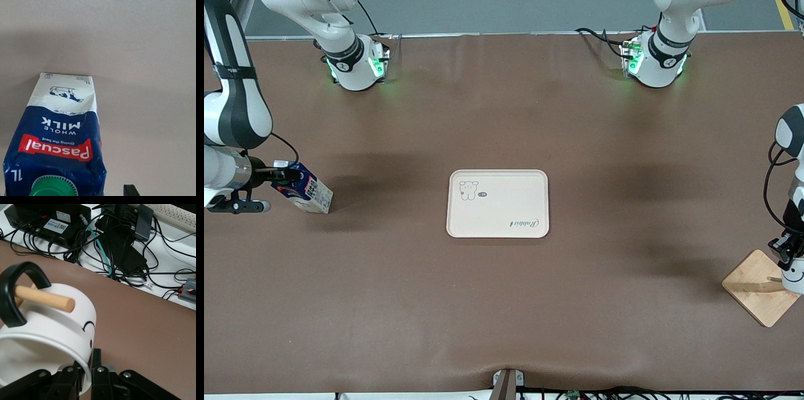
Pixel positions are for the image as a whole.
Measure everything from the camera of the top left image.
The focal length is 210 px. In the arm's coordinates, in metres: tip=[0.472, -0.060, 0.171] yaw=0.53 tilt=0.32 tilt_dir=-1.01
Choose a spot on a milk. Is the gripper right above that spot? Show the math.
Milk: at (58, 144)
Going straight down, the gripper lands at: (62, 188)
Gap right in the picture ~ -0.001 m
Gap up in the picture ~ 0.035 m
Picture right, in the arm's axes = (cos(yaw), sin(yaw)) = (cos(0.53), sin(0.53)) = (0.863, 0.506)
Picture up, in the arm's axes = (-sin(yaw), cos(yaw)) = (-0.506, 0.863)
Move = gap right * picture right + gap up * picture up = -0.001 * (0.863, 0.506) + 0.035 * (-0.506, 0.863) = (-0.019, 0.030) m
Target = tip + move = (0.472, -0.060) + (-0.019, 0.030) = (0.453, -0.030) m
Length of the move = sqrt((-0.019)**2 + 0.030**2) = 0.036 m
Lined up (within 0.02 m)? 0.036 >= 0.02, so no
